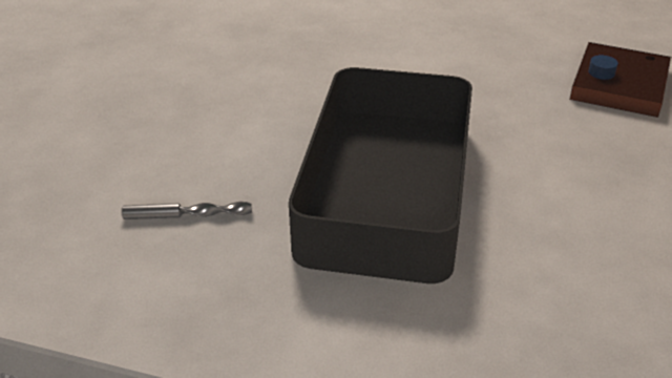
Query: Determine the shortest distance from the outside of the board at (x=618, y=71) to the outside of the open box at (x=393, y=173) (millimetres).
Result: 87
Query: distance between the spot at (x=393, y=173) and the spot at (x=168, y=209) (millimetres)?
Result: 138
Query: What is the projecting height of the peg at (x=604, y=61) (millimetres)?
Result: 9
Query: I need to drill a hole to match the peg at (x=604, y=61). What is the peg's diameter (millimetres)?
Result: 18
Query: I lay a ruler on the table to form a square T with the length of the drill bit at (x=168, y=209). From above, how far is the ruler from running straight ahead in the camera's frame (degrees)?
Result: 3
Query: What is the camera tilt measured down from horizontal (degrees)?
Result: 39
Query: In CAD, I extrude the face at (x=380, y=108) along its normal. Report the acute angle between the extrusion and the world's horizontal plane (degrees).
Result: 0
